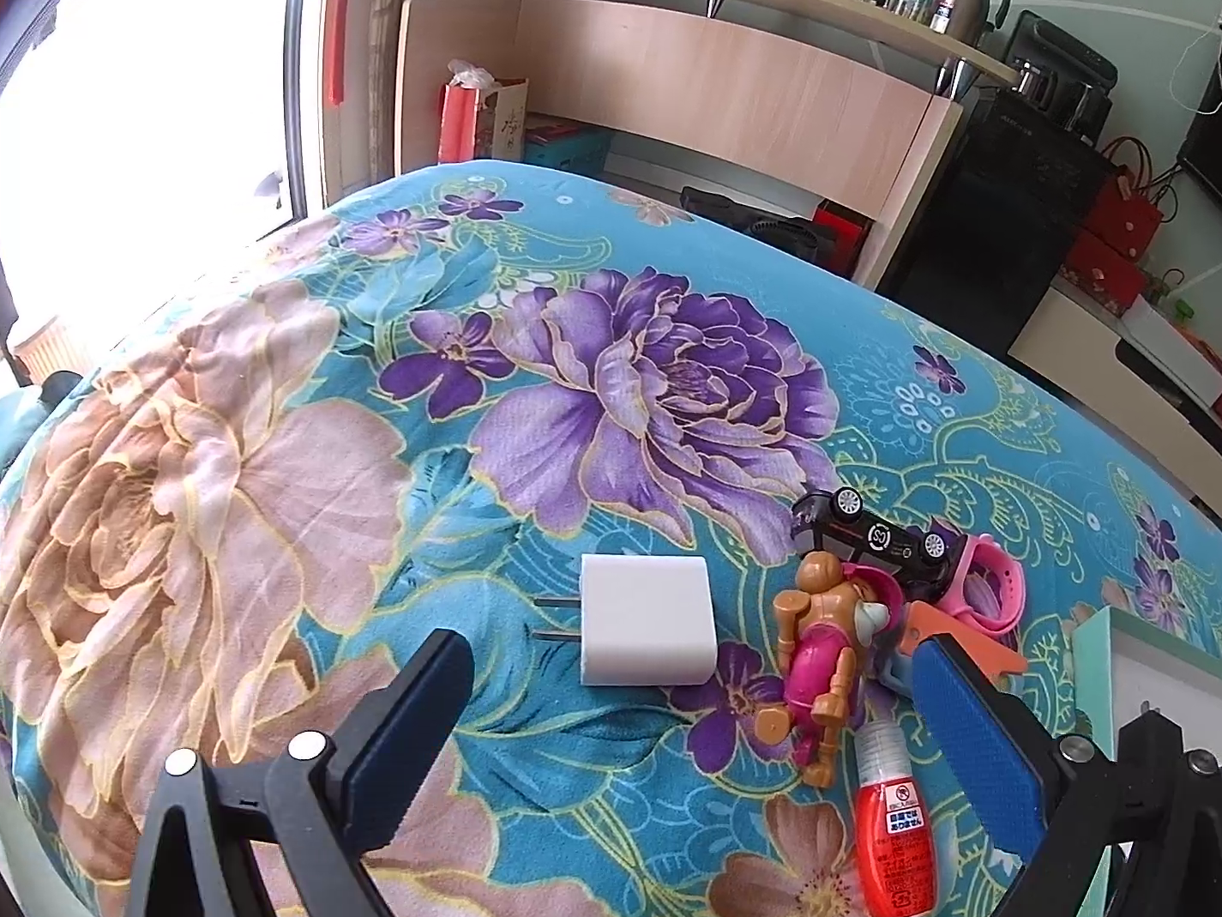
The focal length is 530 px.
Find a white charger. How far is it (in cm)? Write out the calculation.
Pixel: (649, 619)
Endpoints: (626, 554), (626, 686)
Apparent size = 686 − 554 = 132 px
Physical size ≈ 4.3 cm
Distance = focal length × physical size / apparent size = 530 × 4.3 / 132 = 17.3 cm
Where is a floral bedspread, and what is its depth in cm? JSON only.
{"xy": [250, 476], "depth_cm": 16.6}
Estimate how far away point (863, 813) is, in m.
0.14
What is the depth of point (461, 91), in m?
0.92
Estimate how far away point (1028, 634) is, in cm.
22.3
